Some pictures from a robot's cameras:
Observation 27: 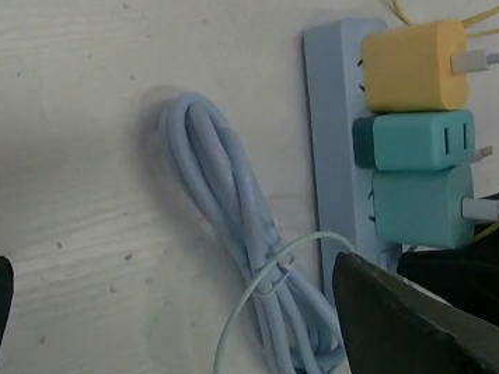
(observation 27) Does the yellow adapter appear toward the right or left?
right
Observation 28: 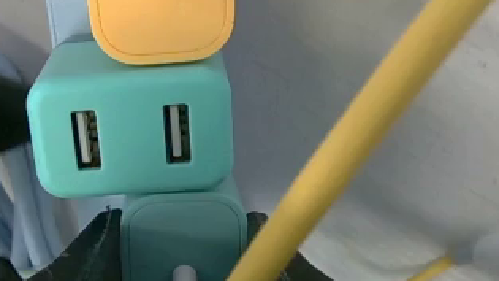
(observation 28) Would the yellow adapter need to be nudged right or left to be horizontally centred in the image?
right
